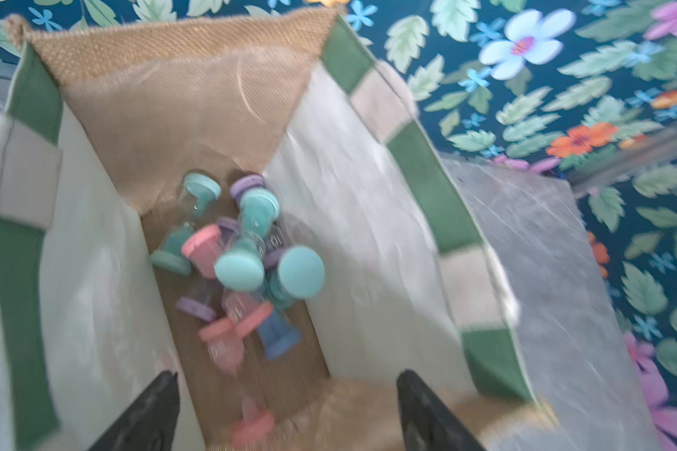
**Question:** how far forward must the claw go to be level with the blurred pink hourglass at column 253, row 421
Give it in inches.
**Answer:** Approx. 4.5 inches.

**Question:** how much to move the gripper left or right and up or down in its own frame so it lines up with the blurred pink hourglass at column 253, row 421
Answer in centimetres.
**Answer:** It's 3.8 centimetres left and 21.0 centimetres down in the gripper's frame.

